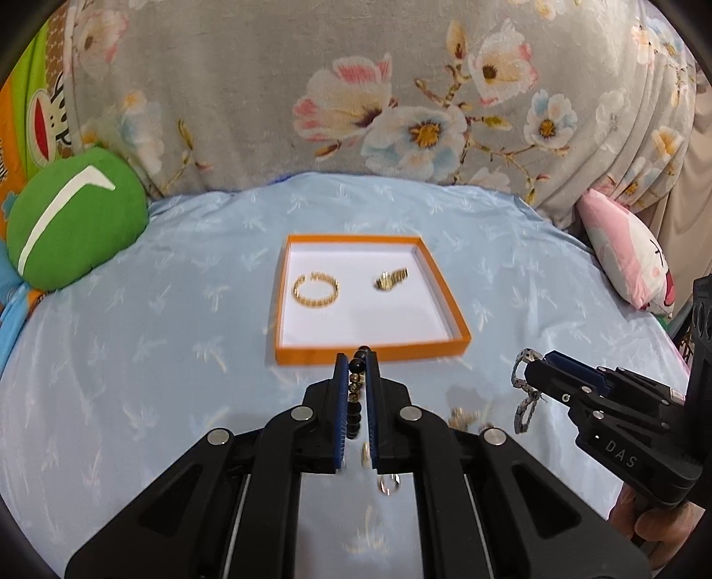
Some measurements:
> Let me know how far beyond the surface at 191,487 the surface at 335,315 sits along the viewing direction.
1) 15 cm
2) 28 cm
2) 28 cm
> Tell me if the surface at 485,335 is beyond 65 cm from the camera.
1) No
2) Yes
1) No
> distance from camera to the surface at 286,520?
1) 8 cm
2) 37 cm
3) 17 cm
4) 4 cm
4) 4 cm
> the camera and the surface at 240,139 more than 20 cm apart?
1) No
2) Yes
2) Yes
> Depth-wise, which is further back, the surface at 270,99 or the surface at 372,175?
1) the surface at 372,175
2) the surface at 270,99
1) the surface at 372,175
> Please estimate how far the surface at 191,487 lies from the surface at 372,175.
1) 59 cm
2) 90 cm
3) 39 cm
1) 59 cm
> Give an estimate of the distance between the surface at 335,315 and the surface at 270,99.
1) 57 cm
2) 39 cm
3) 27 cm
2) 39 cm
